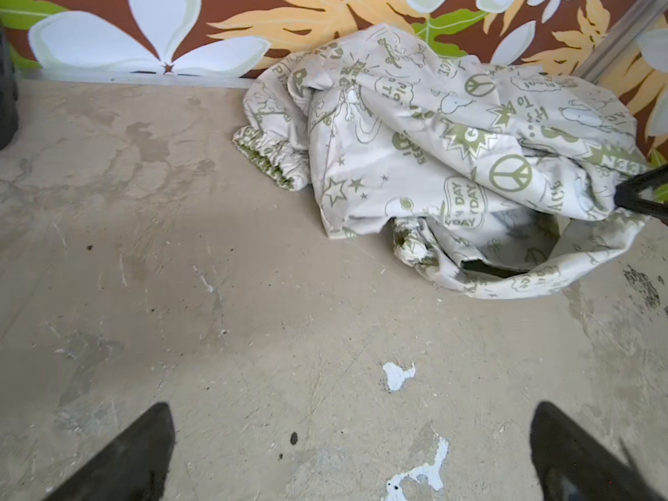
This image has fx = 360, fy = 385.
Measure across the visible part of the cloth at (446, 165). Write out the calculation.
Physical span ≈ 38.7 cm
Edge pixels: (244, 109), (644, 220)
Apparent span = √((644 - 244)² + (220 - 109)²) = 415 px
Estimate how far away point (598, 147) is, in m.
0.300
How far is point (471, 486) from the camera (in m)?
0.274
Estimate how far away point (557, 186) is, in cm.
29.7
